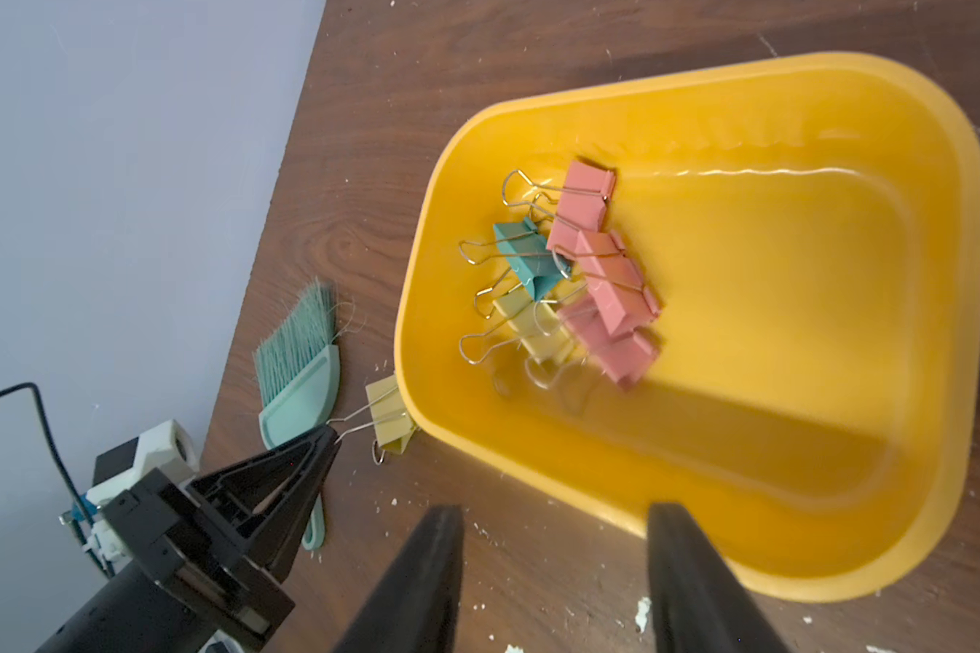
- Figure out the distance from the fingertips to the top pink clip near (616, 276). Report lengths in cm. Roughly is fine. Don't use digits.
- Seventeen centimetres
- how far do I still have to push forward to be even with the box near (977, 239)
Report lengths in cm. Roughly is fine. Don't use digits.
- Six centimetres
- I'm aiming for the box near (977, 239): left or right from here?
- Right
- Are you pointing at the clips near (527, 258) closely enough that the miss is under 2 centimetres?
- No
